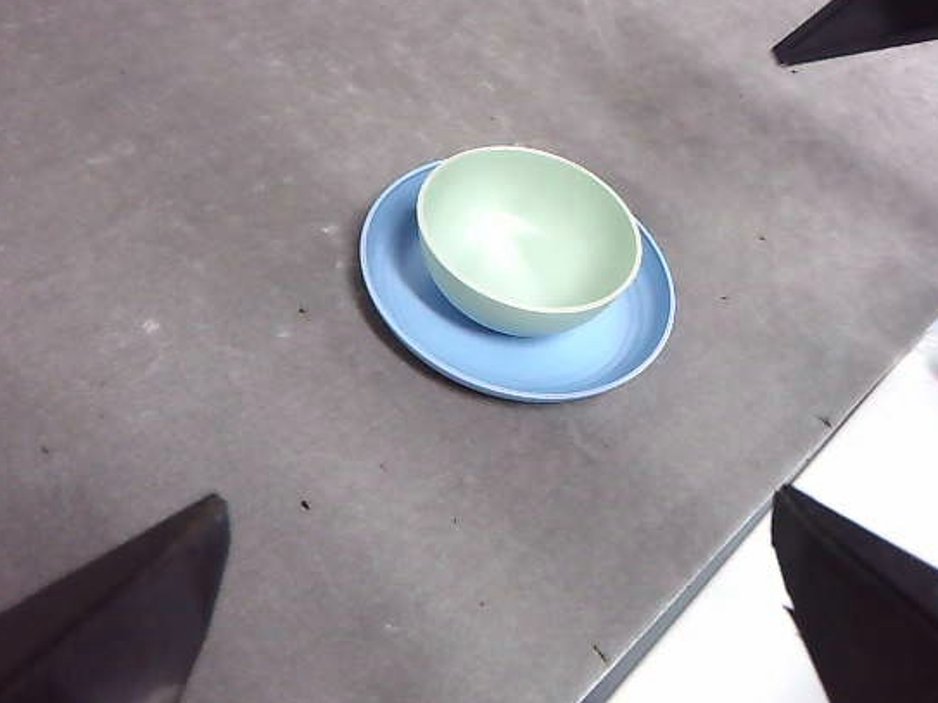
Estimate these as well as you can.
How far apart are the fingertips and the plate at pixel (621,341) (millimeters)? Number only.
368

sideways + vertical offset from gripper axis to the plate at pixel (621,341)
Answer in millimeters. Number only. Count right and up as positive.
(72, -108)

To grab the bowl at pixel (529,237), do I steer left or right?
right

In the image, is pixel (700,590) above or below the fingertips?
below

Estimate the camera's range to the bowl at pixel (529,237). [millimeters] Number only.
518

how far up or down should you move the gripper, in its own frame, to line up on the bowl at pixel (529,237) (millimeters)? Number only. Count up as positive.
-57

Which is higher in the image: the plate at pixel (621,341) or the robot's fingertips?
the plate at pixel (621,341)

